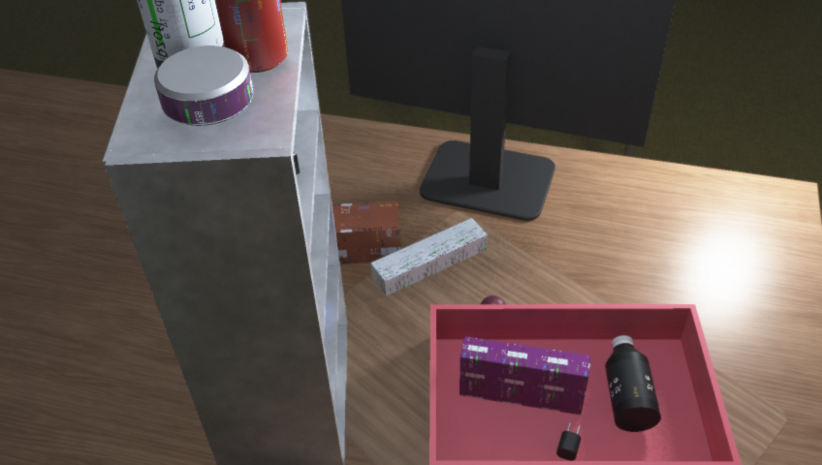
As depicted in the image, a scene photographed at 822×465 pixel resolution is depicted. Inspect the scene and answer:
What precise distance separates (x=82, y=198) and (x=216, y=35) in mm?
831

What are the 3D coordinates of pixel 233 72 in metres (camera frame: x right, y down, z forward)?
(-0.160, -0.144, 0.749)

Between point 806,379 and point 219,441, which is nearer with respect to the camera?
point 219,441

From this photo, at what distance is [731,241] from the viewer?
1.389m

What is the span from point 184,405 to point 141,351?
0.130 m

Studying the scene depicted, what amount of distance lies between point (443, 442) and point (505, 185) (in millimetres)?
528

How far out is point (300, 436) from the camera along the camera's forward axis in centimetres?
102.9

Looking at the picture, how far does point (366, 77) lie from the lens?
1439mm

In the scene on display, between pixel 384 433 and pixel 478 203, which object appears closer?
pixel 384 433

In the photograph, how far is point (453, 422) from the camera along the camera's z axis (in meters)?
1.154

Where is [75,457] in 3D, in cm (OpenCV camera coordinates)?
(-45.7, 30.7, 113.7)

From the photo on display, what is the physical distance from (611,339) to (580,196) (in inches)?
12.69

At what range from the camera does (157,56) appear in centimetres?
80.1

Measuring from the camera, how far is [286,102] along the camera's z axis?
2.537ft

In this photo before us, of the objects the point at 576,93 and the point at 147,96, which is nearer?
the point at 147,96

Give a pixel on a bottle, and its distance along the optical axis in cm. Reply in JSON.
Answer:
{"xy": [631, 387], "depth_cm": 111.5}

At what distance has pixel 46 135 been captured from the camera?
65.01 inches

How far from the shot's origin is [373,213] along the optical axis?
1353 millimetres
